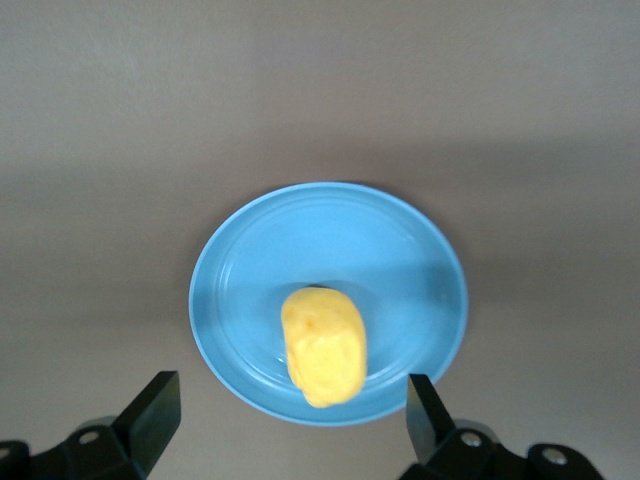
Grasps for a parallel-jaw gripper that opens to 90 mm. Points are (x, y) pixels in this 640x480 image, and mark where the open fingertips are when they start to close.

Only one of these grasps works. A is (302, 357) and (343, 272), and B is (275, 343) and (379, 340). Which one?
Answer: B

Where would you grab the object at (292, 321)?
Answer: [[274, 344], [379, 334]]

